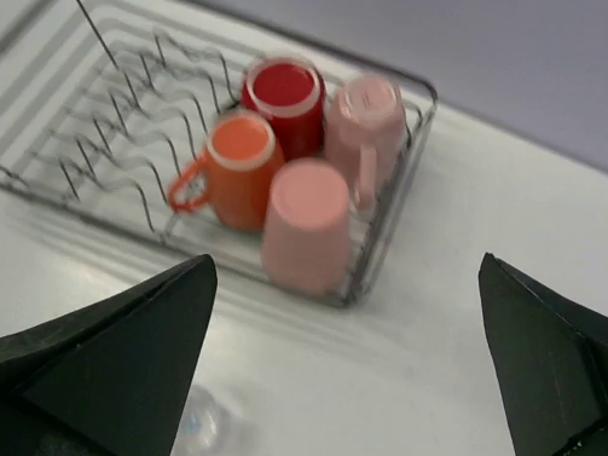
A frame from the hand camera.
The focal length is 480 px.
Q: How far left or right of the fingertips is the orange mug located at (x=238, y=161)? A rough figure will do.
A: Left: 101 millimeters.
Q: Could you work out how far sideways the hand must move to line up with the pale pink mug located at (x=306, y=243)? A rough figure will do.
A: Left: 39 millimeters.
Q: how much further does the gripper need to advance to be level with the orange mug located at (x=238, y=161)
A rough figure will do.
A: 204 millimeters.
Q: How far in front of the tool tip does the pale pink mug located at (x=306, y=243) sit along the approach axis, ignoring sideways offset? A rough figure will do.
A: 134 millimeters.
